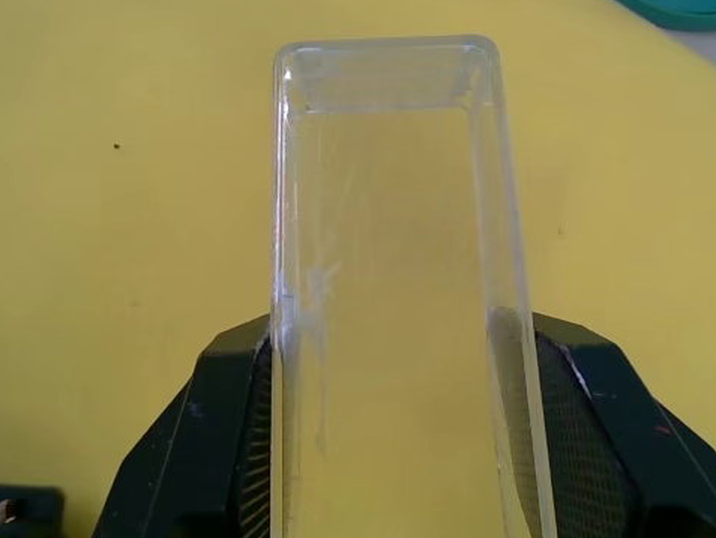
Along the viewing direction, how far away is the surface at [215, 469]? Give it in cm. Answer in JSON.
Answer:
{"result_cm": 6.1}
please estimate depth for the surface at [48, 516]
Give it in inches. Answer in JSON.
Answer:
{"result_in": 5.6}
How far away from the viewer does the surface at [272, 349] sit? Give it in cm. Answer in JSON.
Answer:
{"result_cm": 8.3}
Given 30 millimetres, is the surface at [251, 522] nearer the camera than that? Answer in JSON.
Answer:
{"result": false}
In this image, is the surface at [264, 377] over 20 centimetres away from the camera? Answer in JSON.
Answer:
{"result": false}
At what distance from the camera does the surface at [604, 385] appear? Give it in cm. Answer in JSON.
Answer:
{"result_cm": 7.0}
